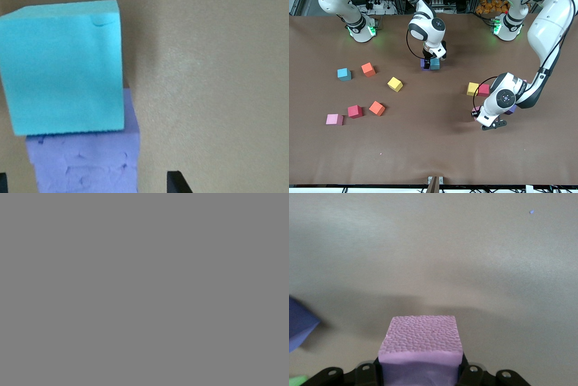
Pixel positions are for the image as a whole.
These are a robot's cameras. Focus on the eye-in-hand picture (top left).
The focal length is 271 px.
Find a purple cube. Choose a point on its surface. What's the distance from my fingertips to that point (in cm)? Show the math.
Where the fingertips would meet: pixel (87, 175), depth ≈ 16.4 cm
Purple cube: pixel (85, 173), depth ≈ 15.1 cm
Forward = object depth - fingertip depth = 15.1 - 16.4 = -1.3 cm
Right of the fingertips ≈ -0.1 cm
Down from the fingertips ≈ -0.6 cm
Distance = √(forward² + right² + down²) = √((-1.3)² + (-0.1)² + (-0.6)²) = 1.4 cm
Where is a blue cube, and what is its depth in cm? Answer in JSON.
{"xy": [59, 68], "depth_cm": 13.0}
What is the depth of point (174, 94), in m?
0.199
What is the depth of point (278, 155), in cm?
21.8
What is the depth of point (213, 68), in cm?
19.2
